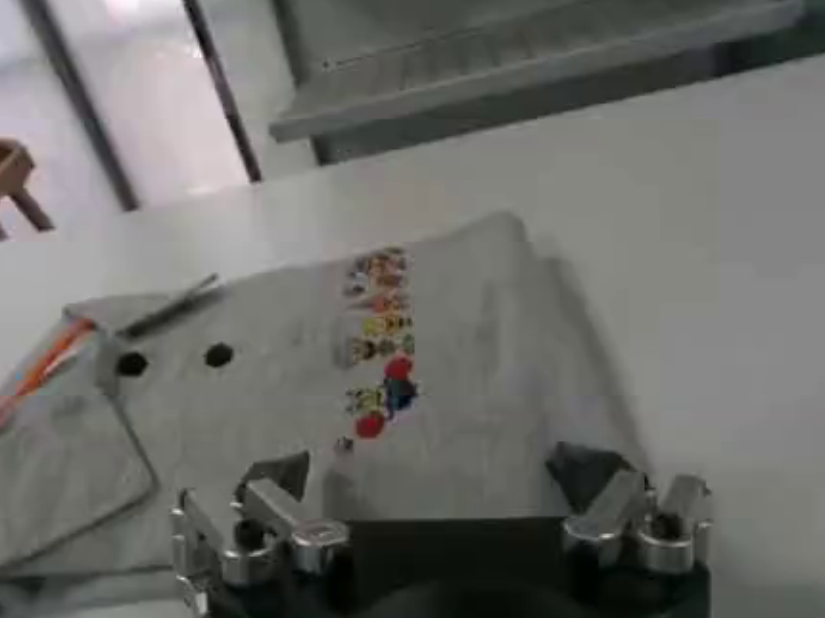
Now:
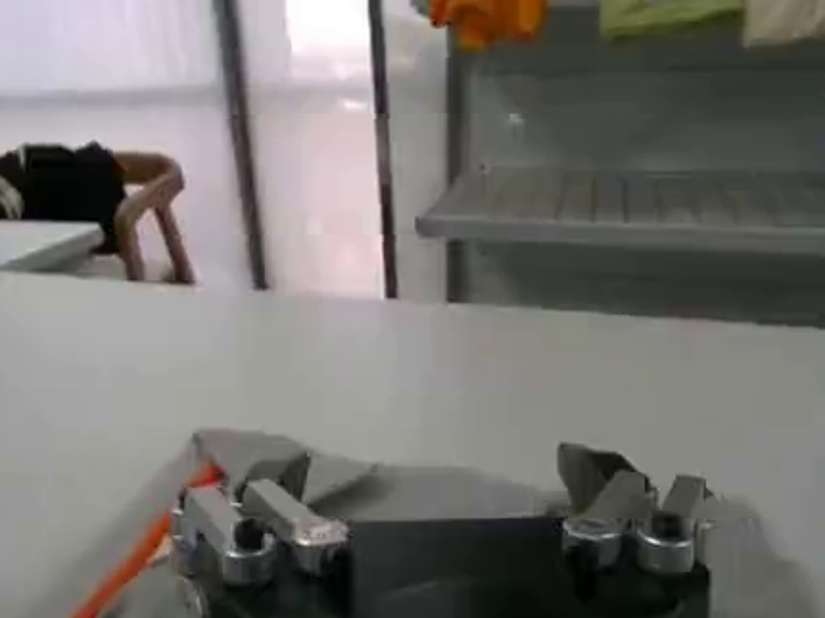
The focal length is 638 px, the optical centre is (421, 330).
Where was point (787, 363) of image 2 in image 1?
[579, 134]
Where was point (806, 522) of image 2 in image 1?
[580, 231]
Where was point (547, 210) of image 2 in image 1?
[390, 85]
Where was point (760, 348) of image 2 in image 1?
[558, 129]
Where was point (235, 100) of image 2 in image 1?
[59, 60]
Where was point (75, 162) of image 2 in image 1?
out of view
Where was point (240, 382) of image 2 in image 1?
[111, 281]
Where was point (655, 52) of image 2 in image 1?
out of view
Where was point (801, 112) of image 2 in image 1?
out of view
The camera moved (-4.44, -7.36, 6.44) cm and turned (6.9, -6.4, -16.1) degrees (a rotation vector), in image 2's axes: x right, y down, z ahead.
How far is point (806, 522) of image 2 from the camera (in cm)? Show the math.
Same point in image 1: (580, 231)
Lens distortion: small
Without the rotation = (580, 231) rotated by (-6.9, 6.4, 16.1) degrees = (667, 365)
Parallax in y = 365 - 522 = -157 px
Pixels from centre = 365 - 330 = 35 px
Depth = (focal length * move down - pixels from centre * move ahead) / parallax = (638 * (-7.36) - 35 * 6.44) / (-157) = (-4695.68 - 225.4) / (-157) = -4921.08 / (-157) = 31.3 cm
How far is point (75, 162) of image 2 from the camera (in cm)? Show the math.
Same point in image 1: out of view, so can't triangulate
Depth by eye ~ 173.0 cm
